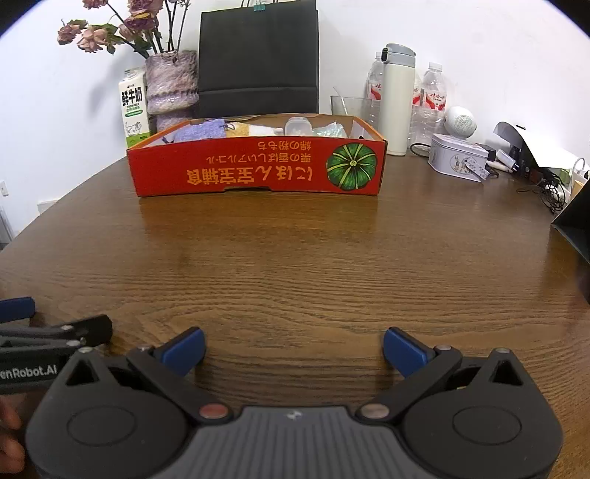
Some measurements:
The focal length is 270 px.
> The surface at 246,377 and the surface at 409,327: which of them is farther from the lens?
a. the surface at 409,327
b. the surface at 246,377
a. the surface at 409,327
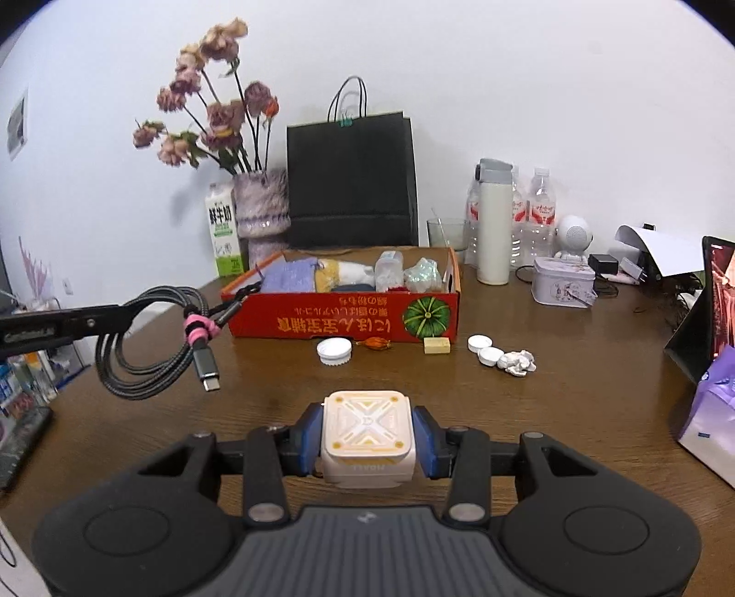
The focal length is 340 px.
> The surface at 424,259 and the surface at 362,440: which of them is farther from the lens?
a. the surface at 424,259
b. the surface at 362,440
a. the surface at 424,259
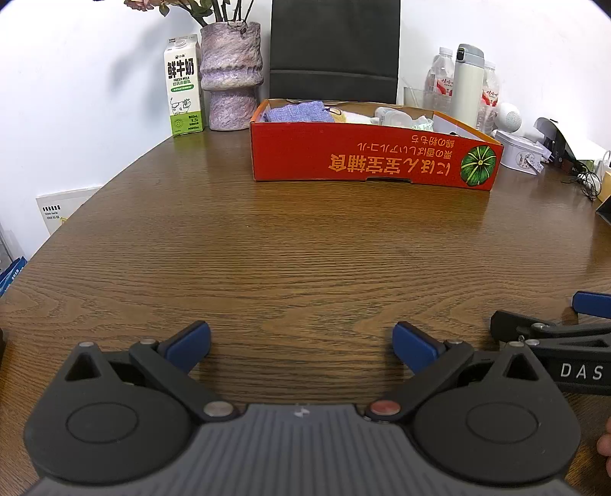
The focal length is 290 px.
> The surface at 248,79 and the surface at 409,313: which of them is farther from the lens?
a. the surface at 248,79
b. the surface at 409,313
a. the surface at 248,79
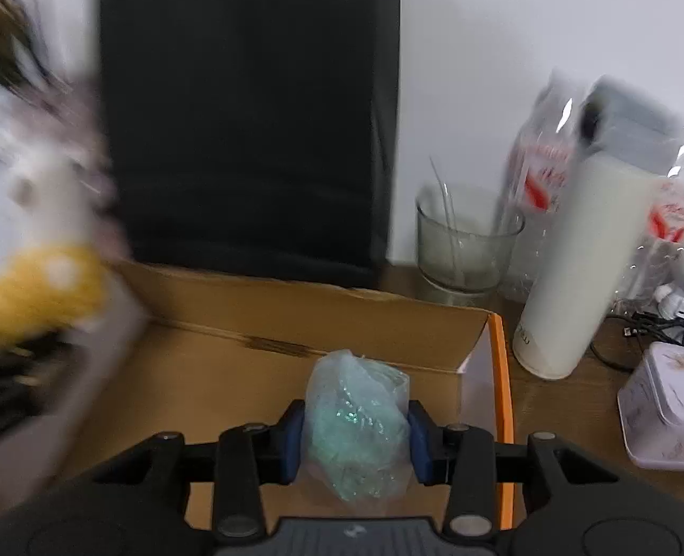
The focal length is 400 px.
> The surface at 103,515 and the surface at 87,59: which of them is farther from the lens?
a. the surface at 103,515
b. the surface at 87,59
b. the surface at 87,59
